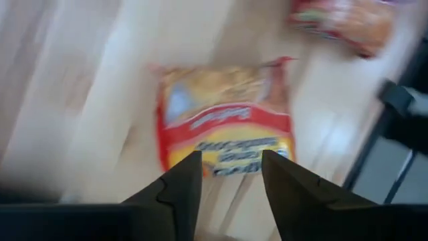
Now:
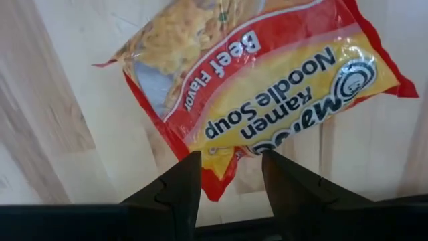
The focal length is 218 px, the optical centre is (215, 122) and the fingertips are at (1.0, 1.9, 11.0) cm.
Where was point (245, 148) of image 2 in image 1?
[213, 166]
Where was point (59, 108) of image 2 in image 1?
[73, 71]
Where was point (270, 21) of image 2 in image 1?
[259, 109]
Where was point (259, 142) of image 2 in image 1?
[222, 168]
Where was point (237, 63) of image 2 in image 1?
[233, 118]
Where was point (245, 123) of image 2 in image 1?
[222, 152]
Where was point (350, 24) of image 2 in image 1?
[287, 132]
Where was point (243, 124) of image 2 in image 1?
[220, 152]
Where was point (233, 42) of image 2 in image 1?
[238, 107]
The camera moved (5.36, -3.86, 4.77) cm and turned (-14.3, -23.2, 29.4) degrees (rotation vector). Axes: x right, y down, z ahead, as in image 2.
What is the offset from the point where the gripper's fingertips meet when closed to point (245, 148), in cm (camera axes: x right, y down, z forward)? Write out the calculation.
In image 1: (213, 166)
Lens distortion: small
Corrected for the turn = (213, 166) rotated by (14.3, 23.2, -29.4) degrees = (312, 85)
Disparity in x = 312 - 245 = 67 px
Pixels from centre = 312 - 215 = 97 px
Depth = (focal length × move right - pixels from centre × move ahead) / disparity = (218 × 5.36 - 97 × 4.77) / 67 = (1168.48 - 462.69) / 67 = 705.79 / 67 = 10.5 cm
Right of the camera = (x - centre x) × depth / focal length = (245 - 215) × 10.5 / 218 = 1.4 cm
Down from the camera = (y - centre y) × depth / focal length = (148 - 122) × 10.5 / 218 = 1.3 cm
From the fingertips = (right, down, depth) - fingertips = (1.4, 1.3, 10.5) - (1.0, 1.9, 11.0) = (0.4, -0.6, -0.5) cm
Is that point where the fingertips would close? yes
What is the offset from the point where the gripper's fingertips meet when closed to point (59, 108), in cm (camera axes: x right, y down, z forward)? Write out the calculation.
In image 1: (73, 71)
Lens distortion: small
Corrected for the turn = (73, 71) rotated by (14.3, 23.2, -29.4) degrees = (152, 74)
Disparity in x = 152 - 59 = 93 px
Pixels from centre = 152 - 215 = -63 px
Depth = (focal length × move right - pixels from centre × move ahead) / disparity = (218 × 5.36 - (-63) × 4.77) / 93 = (1168.48 - (-300.51)) / 93 = 1468.99 / 93 = 15.8 cm
Right of the camera ≈ -11.5 cm
Down from the camera ≈ -1.0 cm
From the fingertips = (right, down, depth) - fingertips = (-11.5, -1.0, 15.8) - (1.0, 1.9, 11.0) = (-12.5, -2.9, 4.8) cm
Is that point where the fingertips would close? no
